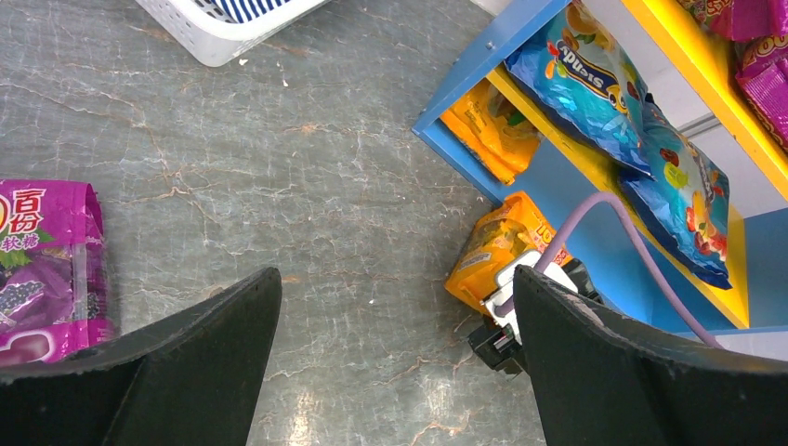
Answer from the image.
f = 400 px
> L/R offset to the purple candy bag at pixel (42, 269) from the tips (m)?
Estimate: 0.221 m to the left.
